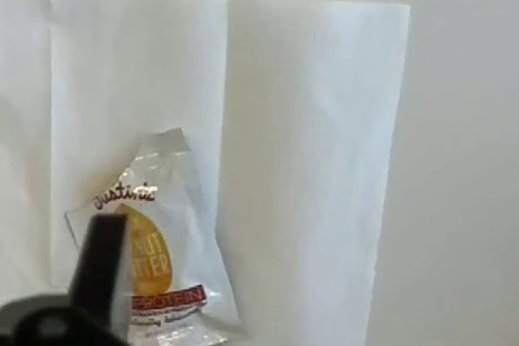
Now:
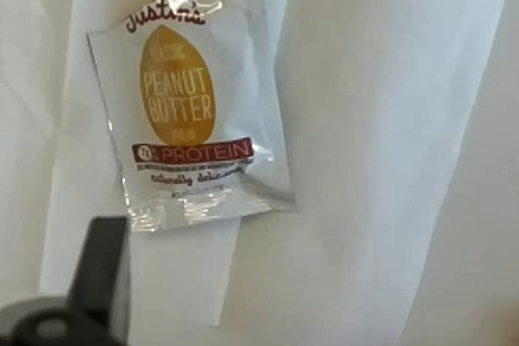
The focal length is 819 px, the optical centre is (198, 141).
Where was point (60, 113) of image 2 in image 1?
[50, 276]
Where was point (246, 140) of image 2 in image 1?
[198, 287]
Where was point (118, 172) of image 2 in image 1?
hidden
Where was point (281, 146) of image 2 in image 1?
[228, 289]
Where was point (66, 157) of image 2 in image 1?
hidden
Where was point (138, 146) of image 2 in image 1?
hidden
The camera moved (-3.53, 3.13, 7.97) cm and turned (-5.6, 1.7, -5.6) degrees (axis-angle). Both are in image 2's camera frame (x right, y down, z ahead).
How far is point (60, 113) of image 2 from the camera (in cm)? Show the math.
Same point in image 1: (50, 276)
Lens distortion: small
Corrected for the turn = (50, 276) rotated by (5.6, -1.7, 5.6) degrees = (18, 179)
Parallax in y = 179 − 113 = 66 px
Pixels from centre = 179 − 141 = 38 px
Depth = (focal length × move down − pixels from centre × move ahead) / parallax = (819 × 3.13 − 38 × 7.97) / 66 = (2563.47 − 302.86) / 66 = 2260.61 / 66 = 34.3 cm
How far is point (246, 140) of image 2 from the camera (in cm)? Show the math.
Same point in image 1: (198, 287)
Lens distortion: small
Corrected for the turn = (198, 287) rotated by (5.6, -1.7, 5.6) degrees = (164, 204)
Parallax in x = 164 − 246 = -82 px
Pixels from centre = 164 − 198 = -34 px
Depth = (focal length × move right − pixels from centre × move ahead) / parallax = (819 × (-3.53) − (-34) × 7.97) / (-82) = (-2891.07 − (-270.98)) / (-82) = -2620.09 / (-82) = 32.0 cm
